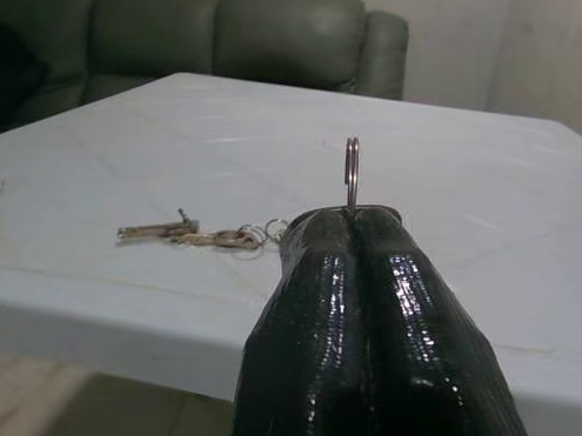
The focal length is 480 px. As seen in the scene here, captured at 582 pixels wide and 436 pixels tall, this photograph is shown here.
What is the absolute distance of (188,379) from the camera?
10.45 inches

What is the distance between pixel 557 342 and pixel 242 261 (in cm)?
18.6

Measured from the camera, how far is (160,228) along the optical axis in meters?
0.335

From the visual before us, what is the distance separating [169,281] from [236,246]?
0.192ft

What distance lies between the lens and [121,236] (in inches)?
12.73

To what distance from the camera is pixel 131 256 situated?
0.990 feet

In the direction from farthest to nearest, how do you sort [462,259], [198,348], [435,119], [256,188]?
[435,119]
[256,188]
[462,259]
[198,348]

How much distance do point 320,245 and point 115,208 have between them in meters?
0.318

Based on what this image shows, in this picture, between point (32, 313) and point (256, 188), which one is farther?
point (256, 188)

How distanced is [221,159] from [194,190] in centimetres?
9.6

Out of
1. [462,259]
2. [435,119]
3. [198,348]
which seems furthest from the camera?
[435,119]

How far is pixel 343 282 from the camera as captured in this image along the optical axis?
0.224 feet

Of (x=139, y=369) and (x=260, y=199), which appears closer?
(x=139, y=369)

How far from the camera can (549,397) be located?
9.08 inches

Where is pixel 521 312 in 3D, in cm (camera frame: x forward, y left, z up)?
(27.8, -13.6, -5.6)

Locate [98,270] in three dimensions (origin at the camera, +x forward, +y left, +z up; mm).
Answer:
(283, 113, -31)

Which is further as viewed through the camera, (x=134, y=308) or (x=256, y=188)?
(x=256, y=188)

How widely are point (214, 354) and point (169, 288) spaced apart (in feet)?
0.148

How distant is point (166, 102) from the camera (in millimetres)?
736

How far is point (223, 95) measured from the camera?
823 mm

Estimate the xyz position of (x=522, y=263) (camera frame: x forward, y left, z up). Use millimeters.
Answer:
(337, -166, -33)

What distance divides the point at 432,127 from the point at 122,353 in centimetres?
60.2

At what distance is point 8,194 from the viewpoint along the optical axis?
373 mm
